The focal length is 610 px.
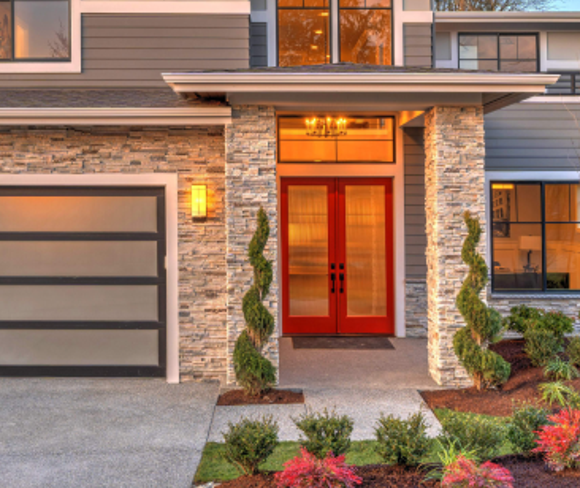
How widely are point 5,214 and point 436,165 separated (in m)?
4.89

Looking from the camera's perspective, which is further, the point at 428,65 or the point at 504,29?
the point at 504,29

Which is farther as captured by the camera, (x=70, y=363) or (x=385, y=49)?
(x=385, y=49)

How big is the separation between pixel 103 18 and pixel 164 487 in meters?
6.16

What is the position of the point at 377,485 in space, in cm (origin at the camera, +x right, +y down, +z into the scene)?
(53, 152, 418)

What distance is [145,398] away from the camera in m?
6.30

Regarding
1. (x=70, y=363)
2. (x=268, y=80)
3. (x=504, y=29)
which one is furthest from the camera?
(x=504, y=29)

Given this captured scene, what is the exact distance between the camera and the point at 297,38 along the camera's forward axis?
346 inches

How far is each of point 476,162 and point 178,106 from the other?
327 cm

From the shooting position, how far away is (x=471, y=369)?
6.64 metres

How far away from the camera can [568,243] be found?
9.65m

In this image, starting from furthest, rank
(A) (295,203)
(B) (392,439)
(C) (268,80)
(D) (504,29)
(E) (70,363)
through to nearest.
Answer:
(D) (504,29)
(A) (295,203)
(E) (70,363)
(C) (268,80)
(B) (392,439)

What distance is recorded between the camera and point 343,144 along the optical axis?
8.72 m

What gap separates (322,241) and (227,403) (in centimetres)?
319

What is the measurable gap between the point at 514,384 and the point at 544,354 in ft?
2.13

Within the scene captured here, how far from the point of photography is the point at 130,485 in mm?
4302

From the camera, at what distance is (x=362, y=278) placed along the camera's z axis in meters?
8.91

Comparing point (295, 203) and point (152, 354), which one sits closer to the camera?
point (152, 354)

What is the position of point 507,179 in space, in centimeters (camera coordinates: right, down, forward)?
(318, -99, 950)

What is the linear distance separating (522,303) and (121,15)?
22.9ft

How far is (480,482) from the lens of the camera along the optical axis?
150 inches

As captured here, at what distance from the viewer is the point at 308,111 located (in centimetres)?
692

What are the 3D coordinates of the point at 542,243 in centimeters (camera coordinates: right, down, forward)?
(365, -6, 958)
